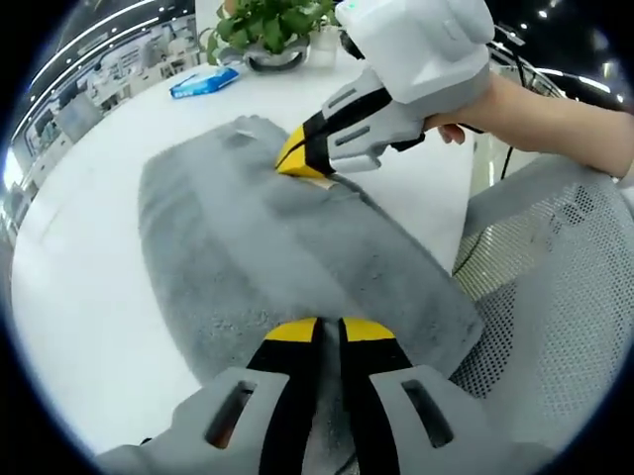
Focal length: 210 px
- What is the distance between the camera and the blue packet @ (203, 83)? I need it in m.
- 0.329 m
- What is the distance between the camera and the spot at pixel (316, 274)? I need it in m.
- 0.131 m
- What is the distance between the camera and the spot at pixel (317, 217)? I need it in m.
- 0.156 m
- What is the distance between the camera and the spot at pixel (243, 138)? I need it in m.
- 0.211 m
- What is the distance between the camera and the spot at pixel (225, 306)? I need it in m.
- 0.112 m
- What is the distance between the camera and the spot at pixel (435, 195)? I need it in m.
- 0.201 m
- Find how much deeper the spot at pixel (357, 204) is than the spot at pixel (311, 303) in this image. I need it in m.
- 0.043 m
